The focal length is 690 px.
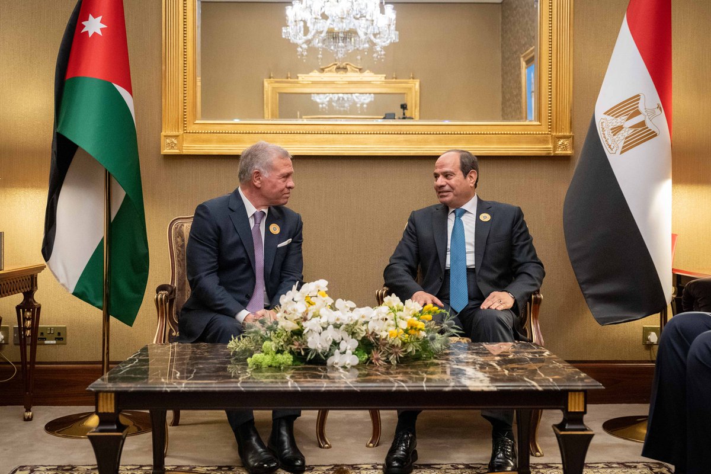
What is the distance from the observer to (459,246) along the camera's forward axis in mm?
3445

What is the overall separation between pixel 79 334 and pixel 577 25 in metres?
3.45

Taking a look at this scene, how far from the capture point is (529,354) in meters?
2.44

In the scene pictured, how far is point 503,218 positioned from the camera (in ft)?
11.5

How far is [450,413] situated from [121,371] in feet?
7.15

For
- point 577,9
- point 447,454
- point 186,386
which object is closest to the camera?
point 186,386

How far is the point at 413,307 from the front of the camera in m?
2.28

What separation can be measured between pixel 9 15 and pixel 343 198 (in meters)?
2.18

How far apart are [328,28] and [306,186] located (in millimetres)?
966

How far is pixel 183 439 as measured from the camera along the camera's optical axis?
3.37 metres

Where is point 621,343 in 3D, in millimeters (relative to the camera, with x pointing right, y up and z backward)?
(1599, -644, -4145)

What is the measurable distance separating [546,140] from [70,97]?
261 centimetres

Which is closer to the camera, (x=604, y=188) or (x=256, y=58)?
(x=604, y=188)

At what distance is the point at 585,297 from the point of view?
3.46 meters

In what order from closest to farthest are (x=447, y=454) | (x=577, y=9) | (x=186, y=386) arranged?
1. (x=186, y=386)
2. (x=447, y=454)
3. (x=577, y=9)

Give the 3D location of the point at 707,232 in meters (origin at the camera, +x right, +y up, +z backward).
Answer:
(2.10, 0.03, -4.11)

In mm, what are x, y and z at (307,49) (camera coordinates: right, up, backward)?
(-287, 1127, -4137)

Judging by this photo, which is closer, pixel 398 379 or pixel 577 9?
pixel 398 379

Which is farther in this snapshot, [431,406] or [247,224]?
[247,224]

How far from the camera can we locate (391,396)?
199 centimetres

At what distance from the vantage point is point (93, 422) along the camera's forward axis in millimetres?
3516

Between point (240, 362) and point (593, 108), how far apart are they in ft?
9.17

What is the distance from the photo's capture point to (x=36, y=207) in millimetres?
3988
